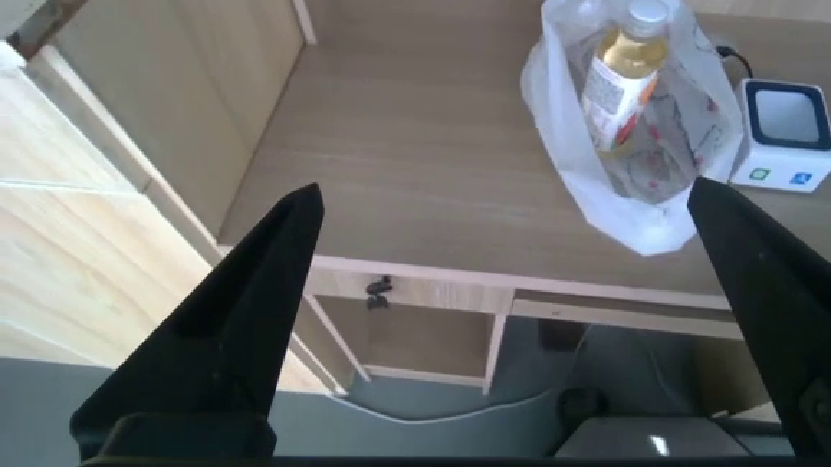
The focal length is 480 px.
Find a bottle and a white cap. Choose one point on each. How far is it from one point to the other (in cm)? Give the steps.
Bottle: at (630, 55), depth ~ 43.6 cm
White cap: at (647, 9), depth ~ 41.4 cm
Offset in the image plane ~ 3.4 cm
Depth offset = 43.6 - 41.4 = 2.2 cm
Distance = sqrt(offset in the image plane**2 + depth offset**2) = sqrt(3.4**2 + 2.2**2) = 4.0 cm
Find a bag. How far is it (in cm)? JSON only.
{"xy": [590, 12], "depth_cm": 52.6}
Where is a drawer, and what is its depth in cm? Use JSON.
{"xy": [417, 292], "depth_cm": 55.1}
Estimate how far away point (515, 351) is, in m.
1.097
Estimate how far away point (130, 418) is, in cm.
6.7
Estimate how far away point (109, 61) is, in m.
0.326
